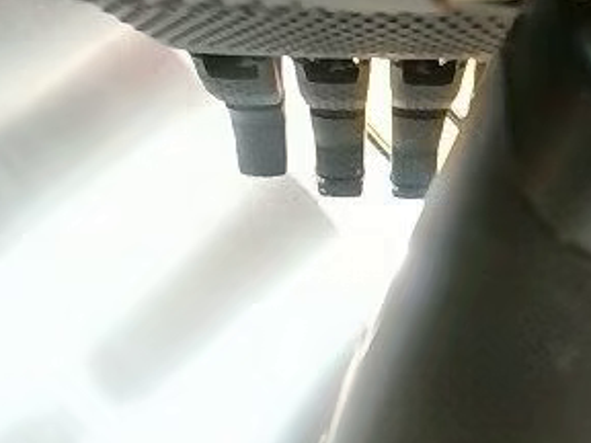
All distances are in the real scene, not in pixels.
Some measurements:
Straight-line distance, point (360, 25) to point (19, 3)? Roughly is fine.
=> Roughly 0.39 metres
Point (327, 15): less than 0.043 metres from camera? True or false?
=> False
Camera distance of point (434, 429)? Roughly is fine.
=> Roughly 0.06 metres
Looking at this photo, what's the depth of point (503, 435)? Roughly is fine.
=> Roughly 0.06 metres
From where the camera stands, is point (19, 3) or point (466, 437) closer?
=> Point (466, 437)
